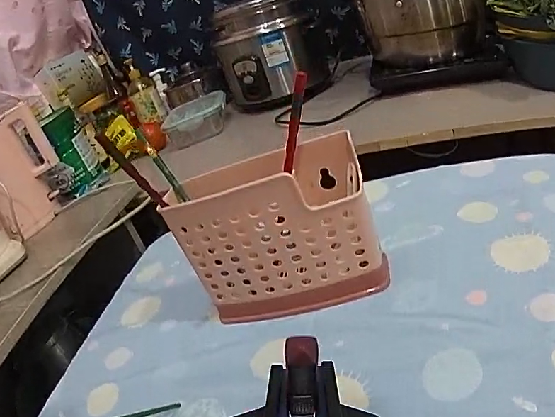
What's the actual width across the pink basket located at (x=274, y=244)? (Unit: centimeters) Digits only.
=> 18.1
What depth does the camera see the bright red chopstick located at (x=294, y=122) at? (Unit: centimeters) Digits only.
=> 36.9
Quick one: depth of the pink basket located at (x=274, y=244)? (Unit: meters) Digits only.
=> 0.396
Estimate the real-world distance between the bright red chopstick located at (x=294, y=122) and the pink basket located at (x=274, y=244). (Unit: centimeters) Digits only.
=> 11.1
